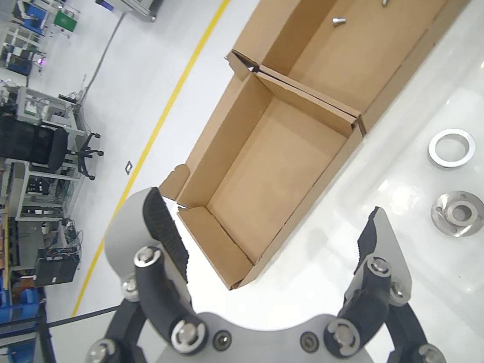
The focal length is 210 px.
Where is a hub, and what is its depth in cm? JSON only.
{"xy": [459, 214], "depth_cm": 23.1}
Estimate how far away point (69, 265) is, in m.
2.735
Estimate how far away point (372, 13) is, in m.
0.325
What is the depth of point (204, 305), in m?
0.460
